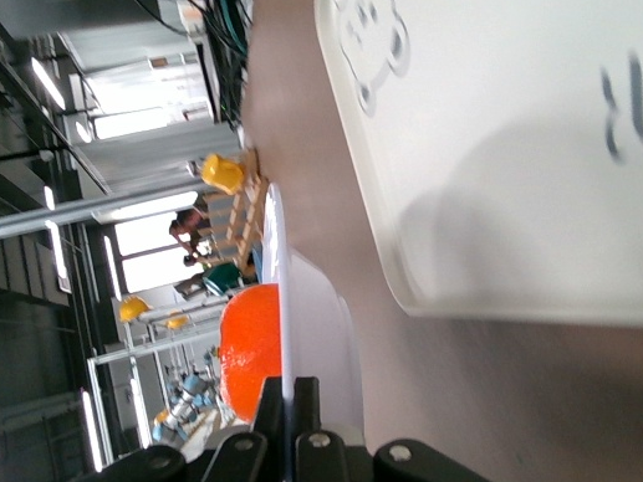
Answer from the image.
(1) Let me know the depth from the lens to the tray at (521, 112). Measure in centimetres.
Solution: 20.3
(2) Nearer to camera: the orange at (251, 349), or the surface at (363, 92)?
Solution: orange at (251, 349)
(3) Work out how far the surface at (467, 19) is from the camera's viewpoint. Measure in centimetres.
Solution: 22.3
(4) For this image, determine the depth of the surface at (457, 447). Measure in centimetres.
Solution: 36.7
